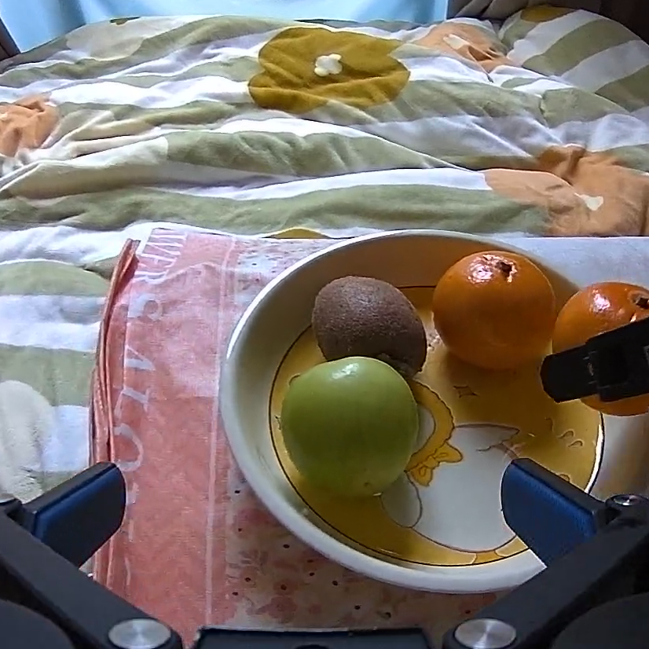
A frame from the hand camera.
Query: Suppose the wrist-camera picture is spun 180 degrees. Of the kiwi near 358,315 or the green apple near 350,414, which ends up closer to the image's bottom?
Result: the kiwi
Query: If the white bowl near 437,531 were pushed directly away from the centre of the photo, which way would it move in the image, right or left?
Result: right
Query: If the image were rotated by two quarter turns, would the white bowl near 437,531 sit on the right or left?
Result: left
